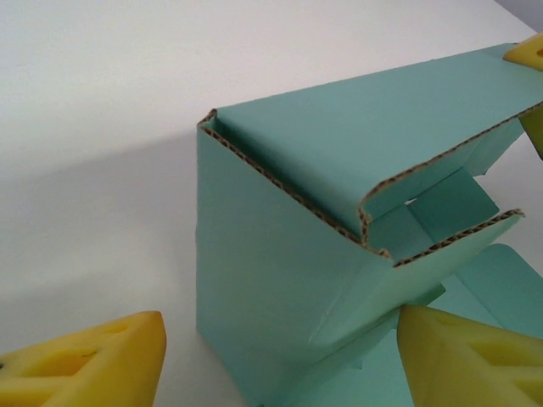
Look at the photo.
[request] Need to know the nearer one: the surface at 326,133 or the surface at 110,39. Answer in a sentence.
[reply] It looks like the surface at 326,133 is nearer.
[request] How far back from the lens is the surface at 256,114? Answer in a sentence.
[reply] It's about 7 cm away.
[request] What's the length of the vector from the surface at 259,264 to the surface at 51,277? Tell me briefly.
[reply] roughly 10 cm
[request] Find the distance between the surface at 51,277 and the camera. Answer in a sentence.
[reply] That's 13 cm.
[request] Which one is closer up, the surface at 166,70 or the surface at 259,264? Answer in a sentence.
[reply] That would be the surface at 259,264.
[request] Give me the range from the camera to the surface at 173,14. Answer in a sentence.
[reply] It's about 26 cm away.
[request] How far do you reckon the surface at 166,70 is from the surface at 110,39? Tell me briefly.
[reply] roughly 4 cm
